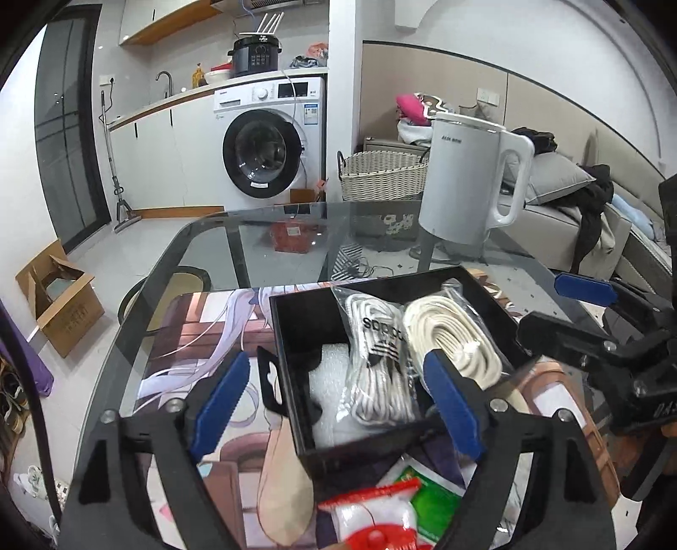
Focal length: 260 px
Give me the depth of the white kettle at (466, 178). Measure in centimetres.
~36.6 centimetres
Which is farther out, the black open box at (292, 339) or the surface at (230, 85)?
the surface at (230, 85)
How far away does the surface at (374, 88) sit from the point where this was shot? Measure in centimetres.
~137.3 centimetres
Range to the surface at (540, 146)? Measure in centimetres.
~100.6 centimetres
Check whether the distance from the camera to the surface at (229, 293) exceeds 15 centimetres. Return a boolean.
true
